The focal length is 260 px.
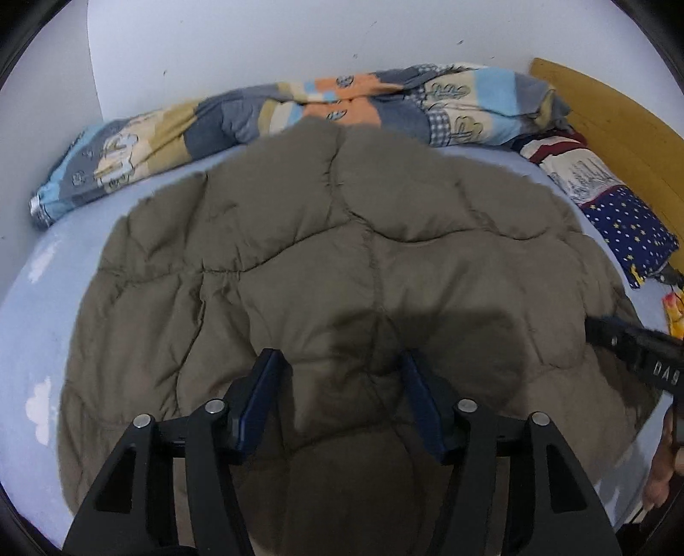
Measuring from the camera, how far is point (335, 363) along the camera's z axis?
4.11 inches

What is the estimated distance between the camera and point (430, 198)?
5.56 inches

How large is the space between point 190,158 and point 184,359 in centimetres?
55.0

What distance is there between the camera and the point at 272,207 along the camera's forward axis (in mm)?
141

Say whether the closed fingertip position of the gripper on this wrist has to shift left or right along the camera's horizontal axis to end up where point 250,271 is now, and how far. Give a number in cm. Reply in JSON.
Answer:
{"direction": "left", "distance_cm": 4.9}

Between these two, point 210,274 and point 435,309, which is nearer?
point 435,309

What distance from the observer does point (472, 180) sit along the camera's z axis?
16.9 centimetres

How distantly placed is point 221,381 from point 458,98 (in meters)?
0.738

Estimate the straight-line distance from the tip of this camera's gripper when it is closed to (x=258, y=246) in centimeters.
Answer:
7.3

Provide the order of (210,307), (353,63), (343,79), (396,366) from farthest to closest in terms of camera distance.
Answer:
(353,63), (343,79), (210,307), (396,366)

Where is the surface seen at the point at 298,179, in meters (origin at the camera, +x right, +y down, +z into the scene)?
(-0.024, -0.061, 0.141)

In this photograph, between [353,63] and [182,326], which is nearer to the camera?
[182,326]

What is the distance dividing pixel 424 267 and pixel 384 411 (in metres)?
0.068

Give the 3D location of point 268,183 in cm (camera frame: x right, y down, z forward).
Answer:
(-4.2, -6.1, 14.4)

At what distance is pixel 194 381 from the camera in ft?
0.343

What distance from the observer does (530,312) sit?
4.79 inches

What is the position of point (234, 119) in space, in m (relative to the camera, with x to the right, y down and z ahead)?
(-0.228, -0.360, 0.454)

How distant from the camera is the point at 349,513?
69 millimetres

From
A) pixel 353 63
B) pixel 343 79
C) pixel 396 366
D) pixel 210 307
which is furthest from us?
pixel 353 63

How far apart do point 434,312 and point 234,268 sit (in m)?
0.109

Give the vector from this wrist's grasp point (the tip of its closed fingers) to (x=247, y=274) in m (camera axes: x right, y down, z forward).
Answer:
(-0.051, -0.041, 0.009)

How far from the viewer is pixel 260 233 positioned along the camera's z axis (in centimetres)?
14.0

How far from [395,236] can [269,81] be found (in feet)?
3.170

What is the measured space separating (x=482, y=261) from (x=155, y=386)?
7.18 inches

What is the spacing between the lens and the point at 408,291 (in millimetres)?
117

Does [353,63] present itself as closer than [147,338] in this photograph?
No

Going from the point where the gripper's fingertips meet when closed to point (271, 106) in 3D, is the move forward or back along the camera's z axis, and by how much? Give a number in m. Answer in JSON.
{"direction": "forward", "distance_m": 0.318}
